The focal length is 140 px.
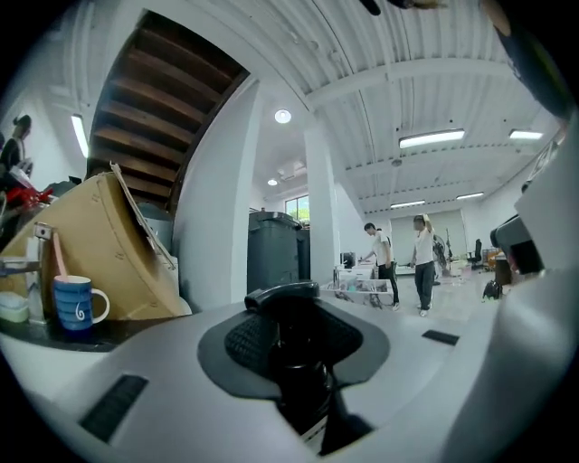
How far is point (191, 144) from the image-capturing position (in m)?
1.196

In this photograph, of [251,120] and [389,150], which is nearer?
[251,120]

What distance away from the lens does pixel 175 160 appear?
1215mm

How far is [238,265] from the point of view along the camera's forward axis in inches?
25.10

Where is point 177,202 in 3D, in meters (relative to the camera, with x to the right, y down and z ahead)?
(-1.702, -0.451, 1.708)

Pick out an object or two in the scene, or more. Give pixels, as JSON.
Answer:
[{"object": "dark bottle", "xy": [294, 362]}]

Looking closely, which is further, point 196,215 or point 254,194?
point 254,194

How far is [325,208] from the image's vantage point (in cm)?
129.0

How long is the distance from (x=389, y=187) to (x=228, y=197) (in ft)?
14.522

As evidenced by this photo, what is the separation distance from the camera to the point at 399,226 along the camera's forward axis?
4.759 m

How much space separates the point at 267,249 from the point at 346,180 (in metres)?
2.840

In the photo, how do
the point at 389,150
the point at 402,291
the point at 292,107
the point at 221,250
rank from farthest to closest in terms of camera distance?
the point at 402,291 → the point at 389,150 → the point at 292,107 → the point at 221,250

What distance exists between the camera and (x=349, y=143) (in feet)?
6.622

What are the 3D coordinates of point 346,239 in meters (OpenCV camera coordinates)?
(2.347, 0.313, 5.477)

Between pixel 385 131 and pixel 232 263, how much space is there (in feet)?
9.060

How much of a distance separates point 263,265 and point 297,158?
16.271ft

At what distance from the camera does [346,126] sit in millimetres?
1678

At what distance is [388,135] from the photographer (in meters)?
1.706
